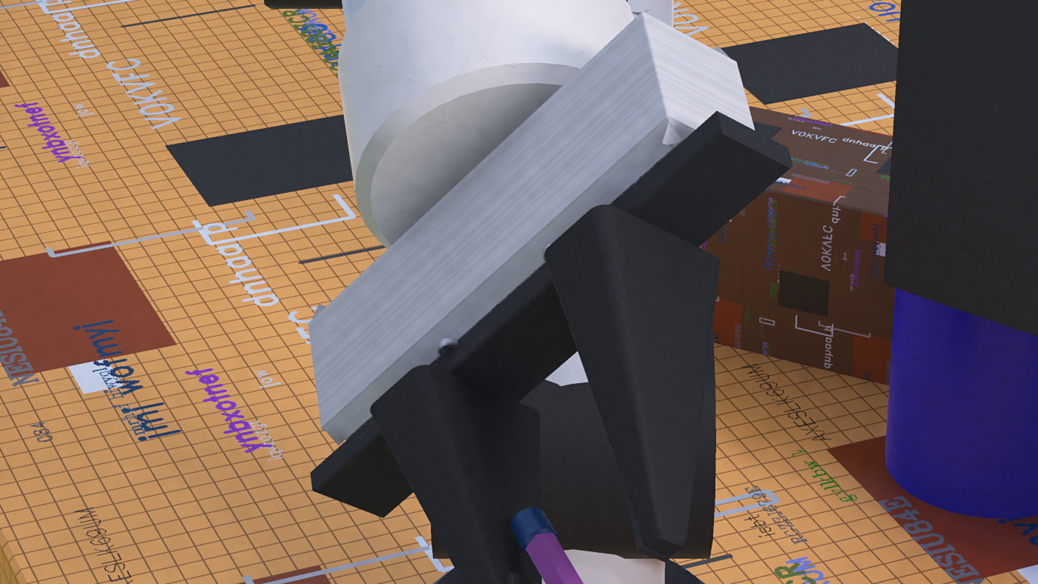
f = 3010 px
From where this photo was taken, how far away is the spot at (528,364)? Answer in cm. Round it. 62 centimetres
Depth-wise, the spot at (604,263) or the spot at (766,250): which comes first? The spot at (604,263)
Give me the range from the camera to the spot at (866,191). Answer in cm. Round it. 116 centimetres
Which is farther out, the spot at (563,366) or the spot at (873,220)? The spot at (873,220)
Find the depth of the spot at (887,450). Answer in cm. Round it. 112 centimetres
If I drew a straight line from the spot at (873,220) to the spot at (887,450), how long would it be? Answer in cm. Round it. 9 centimetres
